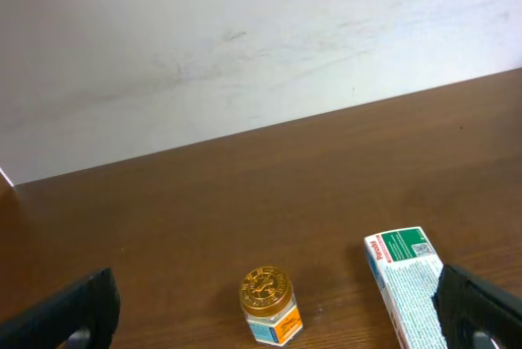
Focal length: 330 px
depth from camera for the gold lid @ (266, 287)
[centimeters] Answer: 24.1 cm.
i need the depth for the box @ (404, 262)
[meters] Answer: 0.263 m.
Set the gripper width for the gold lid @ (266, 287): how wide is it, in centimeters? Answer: 3.9 cm.
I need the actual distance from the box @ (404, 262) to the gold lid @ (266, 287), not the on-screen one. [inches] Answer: 4.4 in.
